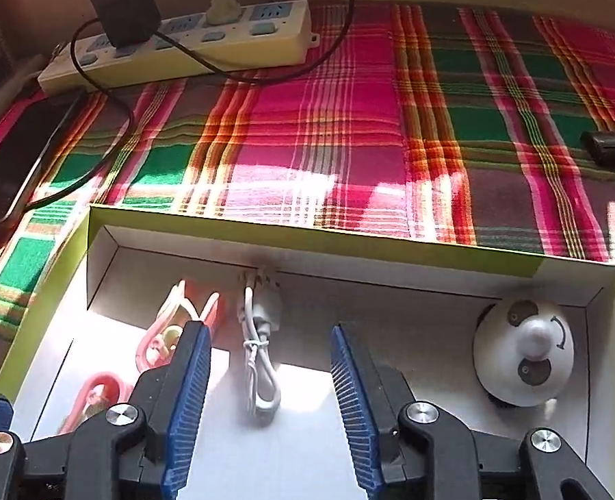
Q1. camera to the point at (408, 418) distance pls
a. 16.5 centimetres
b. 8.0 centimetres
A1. b

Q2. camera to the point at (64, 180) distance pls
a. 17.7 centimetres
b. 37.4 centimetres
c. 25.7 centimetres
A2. c

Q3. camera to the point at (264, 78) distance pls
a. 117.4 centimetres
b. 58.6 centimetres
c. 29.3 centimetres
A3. c

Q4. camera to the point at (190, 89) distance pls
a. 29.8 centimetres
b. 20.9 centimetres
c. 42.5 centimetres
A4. a

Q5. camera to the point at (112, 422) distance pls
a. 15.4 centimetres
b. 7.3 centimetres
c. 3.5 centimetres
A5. b

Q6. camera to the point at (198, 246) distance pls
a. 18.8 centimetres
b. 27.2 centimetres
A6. a

